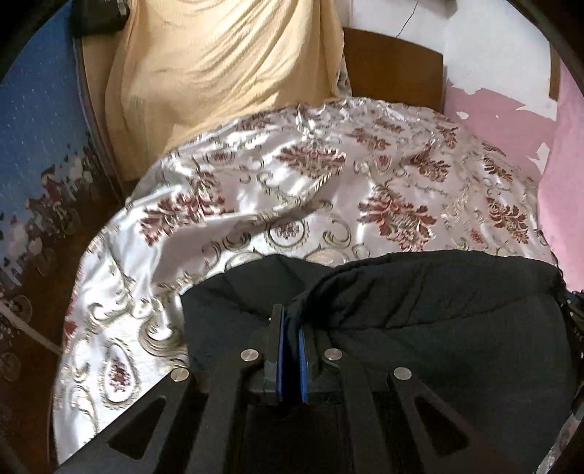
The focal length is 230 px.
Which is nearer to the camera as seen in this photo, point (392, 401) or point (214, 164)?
point (392, 401)

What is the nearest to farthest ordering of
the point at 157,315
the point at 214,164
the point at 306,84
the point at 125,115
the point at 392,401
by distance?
the point at 392,401, the point at 157,315, the point at 214,164, the point at 125,115, the point at 306,84

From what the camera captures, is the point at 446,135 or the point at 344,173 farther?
the point at 446,135

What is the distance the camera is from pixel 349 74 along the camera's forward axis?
95.9 centimetres

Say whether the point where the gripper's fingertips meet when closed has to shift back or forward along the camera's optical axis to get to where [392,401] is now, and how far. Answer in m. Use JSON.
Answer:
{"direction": "back", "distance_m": 0.076}

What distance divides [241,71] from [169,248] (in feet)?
2.74

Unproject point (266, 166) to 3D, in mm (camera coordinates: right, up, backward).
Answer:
(-46, 177, -427)

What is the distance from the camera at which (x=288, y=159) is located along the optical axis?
443 mm

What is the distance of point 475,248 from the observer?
315 mm

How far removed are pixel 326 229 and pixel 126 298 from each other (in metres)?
0.29

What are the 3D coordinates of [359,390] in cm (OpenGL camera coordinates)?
(2.1, -4.1, -5.6)

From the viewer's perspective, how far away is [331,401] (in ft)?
0.20

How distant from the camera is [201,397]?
2.34 inches

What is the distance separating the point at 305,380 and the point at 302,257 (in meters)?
0.23

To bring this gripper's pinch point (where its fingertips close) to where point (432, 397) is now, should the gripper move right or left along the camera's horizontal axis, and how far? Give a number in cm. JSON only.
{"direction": "right", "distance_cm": 4.4}

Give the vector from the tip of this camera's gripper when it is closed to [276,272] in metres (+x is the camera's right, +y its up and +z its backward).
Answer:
(-0.009, 0.020, -0.048)

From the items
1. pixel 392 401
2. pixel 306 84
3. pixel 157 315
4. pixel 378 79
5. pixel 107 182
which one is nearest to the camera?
pixel 392 401

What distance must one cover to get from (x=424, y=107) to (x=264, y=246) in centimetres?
149.3

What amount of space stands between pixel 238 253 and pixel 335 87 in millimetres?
1199

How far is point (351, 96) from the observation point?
103.0cm

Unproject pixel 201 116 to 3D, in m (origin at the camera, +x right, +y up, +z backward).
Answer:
(-0.325, 0.510, -0.675)

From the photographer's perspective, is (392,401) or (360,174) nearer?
(392,401)

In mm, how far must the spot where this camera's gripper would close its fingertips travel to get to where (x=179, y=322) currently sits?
157

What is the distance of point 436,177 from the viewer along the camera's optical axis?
459 millimetres

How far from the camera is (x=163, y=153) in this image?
2.419 feet

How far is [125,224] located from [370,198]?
0.41 metres

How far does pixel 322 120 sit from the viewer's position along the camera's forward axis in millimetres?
742
